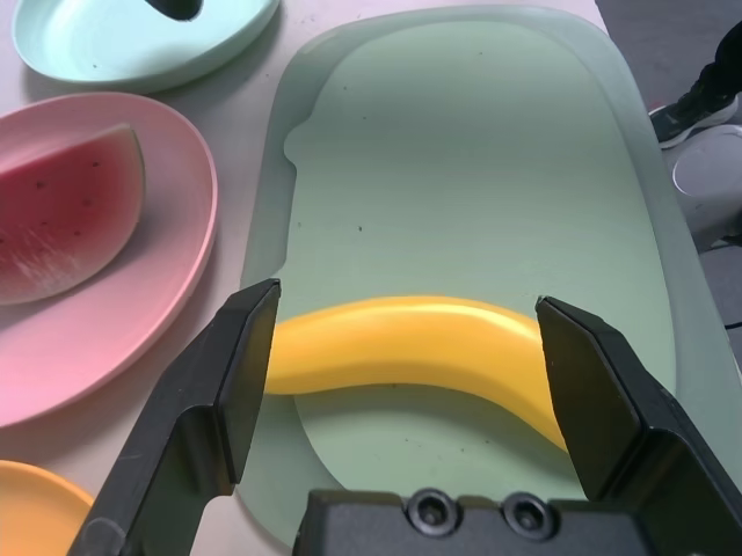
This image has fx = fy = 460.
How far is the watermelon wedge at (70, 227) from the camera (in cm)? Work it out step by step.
True size ≈ 6.4 cm
Edges: (43, 154), (89, 277)
Apparent size = √((89 - 43)² + (277 - 154)²) = 131 px
Depth = focal length × true size / apparent size = 460 × 6.4 / 131 = 22.5 cm
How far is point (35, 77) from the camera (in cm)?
32.1
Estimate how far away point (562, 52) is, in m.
0.267
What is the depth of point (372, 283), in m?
0.213
